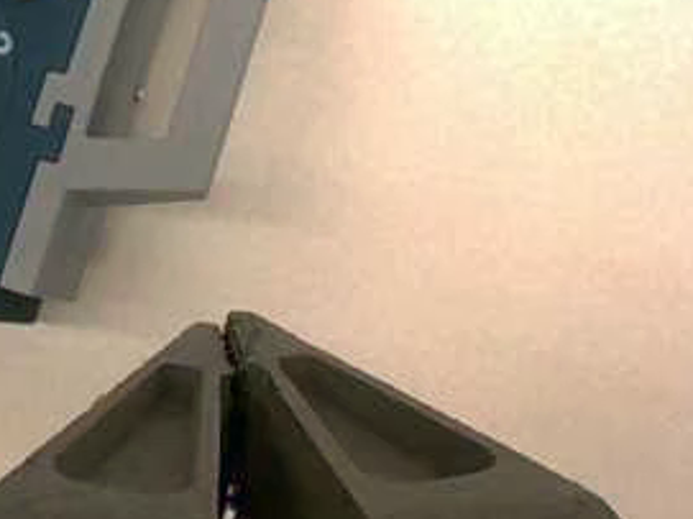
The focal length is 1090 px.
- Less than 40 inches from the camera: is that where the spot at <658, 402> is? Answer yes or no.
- yes
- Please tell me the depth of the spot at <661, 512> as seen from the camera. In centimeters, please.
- ~39 centimeters
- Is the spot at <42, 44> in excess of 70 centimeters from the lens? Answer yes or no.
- no
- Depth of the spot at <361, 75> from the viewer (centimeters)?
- ~39 centimeters
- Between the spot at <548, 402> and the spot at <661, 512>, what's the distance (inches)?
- ~2 inches
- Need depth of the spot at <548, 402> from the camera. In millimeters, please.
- ~393 millimeters
